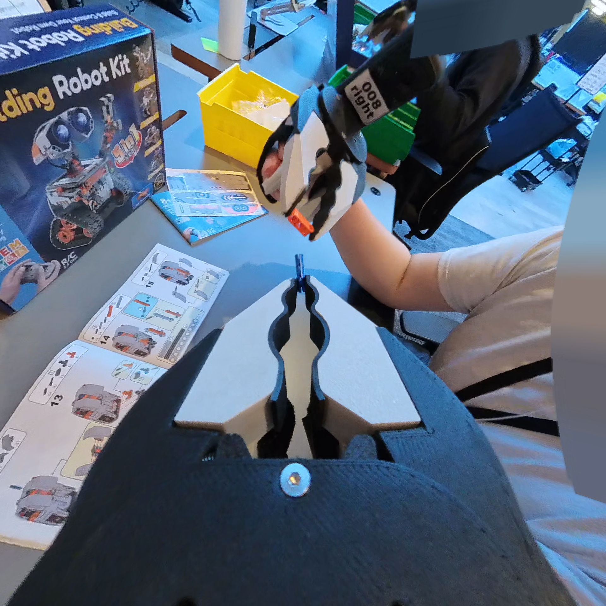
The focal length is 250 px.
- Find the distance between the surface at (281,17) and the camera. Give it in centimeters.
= 112.1
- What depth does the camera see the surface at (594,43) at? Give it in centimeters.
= 315.4
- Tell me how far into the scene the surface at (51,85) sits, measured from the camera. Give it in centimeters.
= 23.5
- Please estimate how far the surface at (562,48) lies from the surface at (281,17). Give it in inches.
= 181.3
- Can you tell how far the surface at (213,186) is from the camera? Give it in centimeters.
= 52.6
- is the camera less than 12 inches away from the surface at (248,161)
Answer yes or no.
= No
